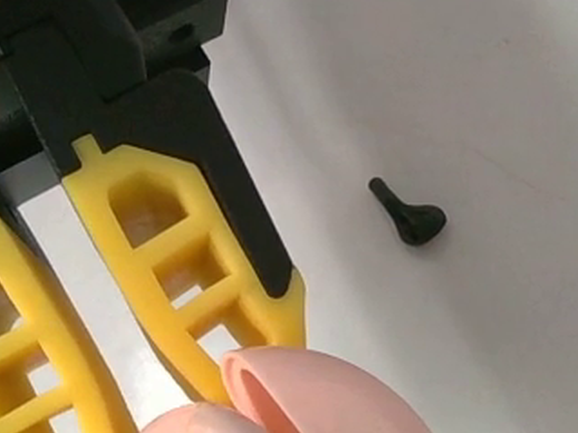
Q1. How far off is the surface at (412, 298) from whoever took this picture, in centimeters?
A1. 24.1 cm

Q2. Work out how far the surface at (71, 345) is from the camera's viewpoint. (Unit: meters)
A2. 0.101 m

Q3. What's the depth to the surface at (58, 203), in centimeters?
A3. 31.3 cm

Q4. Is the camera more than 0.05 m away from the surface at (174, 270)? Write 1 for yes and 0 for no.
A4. 1

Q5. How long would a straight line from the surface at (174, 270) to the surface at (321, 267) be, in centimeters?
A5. 15.0 cm

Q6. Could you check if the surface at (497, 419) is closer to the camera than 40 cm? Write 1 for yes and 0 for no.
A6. 1

